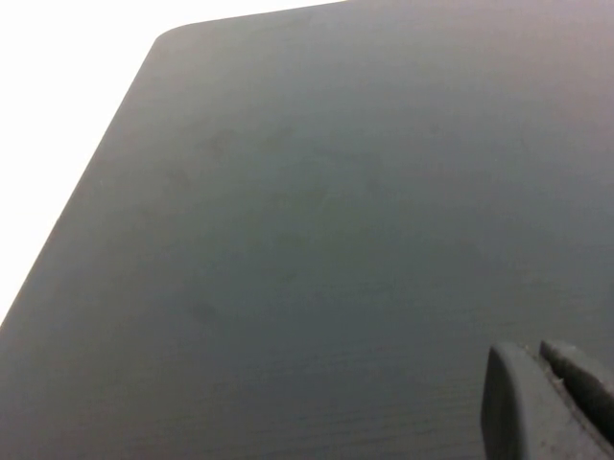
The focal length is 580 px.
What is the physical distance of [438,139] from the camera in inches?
13.00

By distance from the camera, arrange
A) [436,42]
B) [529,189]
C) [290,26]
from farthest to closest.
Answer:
[290,26] > [436,42] > [529,189]

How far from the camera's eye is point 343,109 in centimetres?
38.1

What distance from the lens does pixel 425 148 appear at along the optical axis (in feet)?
1.065

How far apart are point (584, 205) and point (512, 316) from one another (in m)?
0.079

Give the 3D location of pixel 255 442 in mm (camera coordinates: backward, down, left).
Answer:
(-194, 68, 18)

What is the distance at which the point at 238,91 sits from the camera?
0.436m

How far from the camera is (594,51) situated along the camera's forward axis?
0.395 metres

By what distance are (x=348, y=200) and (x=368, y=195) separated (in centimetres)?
1.1

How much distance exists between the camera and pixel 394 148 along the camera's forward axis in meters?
0.330

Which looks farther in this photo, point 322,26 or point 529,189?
point 322,26

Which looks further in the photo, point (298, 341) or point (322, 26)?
point (322, 26)

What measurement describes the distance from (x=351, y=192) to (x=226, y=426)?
14.2 centimetres

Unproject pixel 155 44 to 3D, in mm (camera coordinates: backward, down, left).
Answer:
(-558, -182, 146)

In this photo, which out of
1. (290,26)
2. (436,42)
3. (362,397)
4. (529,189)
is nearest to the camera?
(362,397)

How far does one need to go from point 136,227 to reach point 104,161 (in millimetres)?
89

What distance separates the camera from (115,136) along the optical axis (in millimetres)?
403

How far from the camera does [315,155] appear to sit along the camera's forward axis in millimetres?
337

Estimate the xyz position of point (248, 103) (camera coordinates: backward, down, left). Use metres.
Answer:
(-0.415, -0.095, 0.043)

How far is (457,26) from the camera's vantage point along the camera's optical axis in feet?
1.564

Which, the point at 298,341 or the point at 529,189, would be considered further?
the point at 529,189

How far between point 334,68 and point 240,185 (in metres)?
0.164
